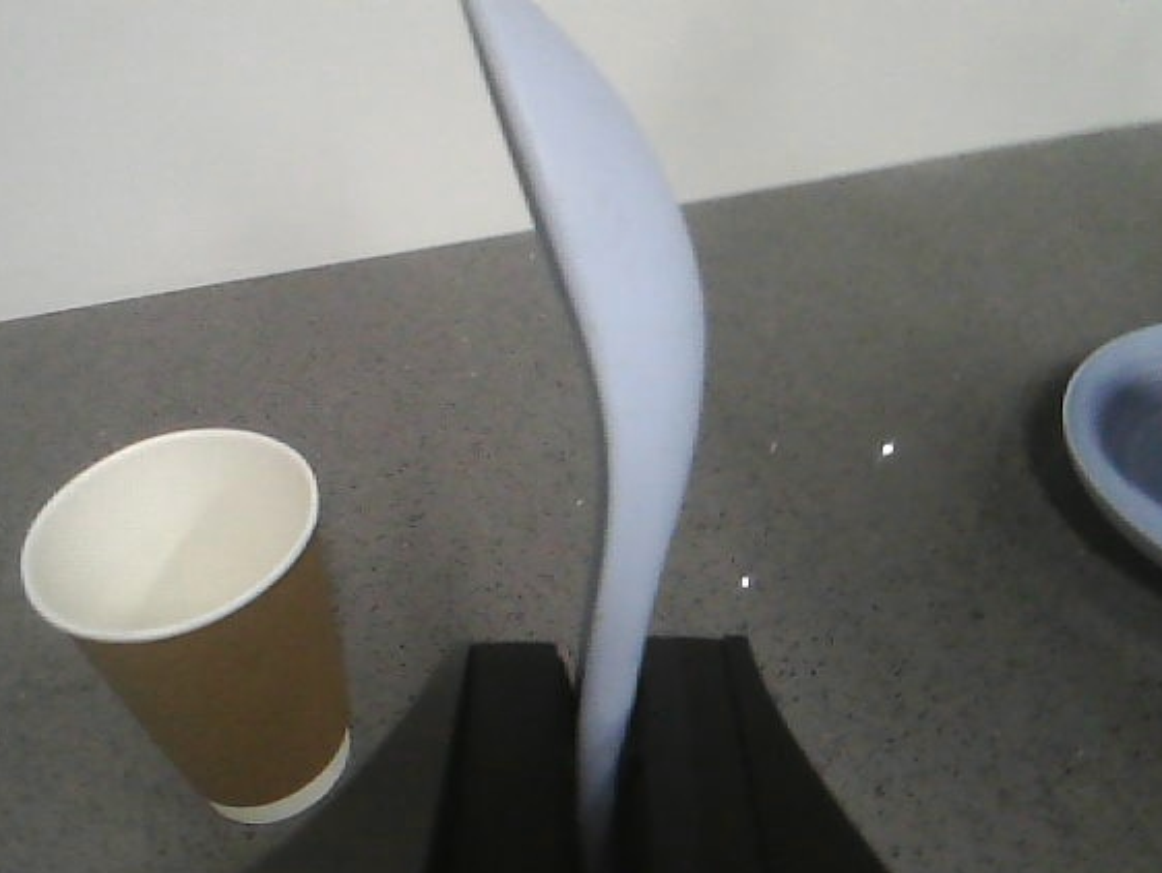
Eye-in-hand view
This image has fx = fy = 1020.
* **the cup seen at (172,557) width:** 8 cm
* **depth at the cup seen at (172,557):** 37 cm
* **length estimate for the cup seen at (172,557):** 14 cm
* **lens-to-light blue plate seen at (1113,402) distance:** 52 cm
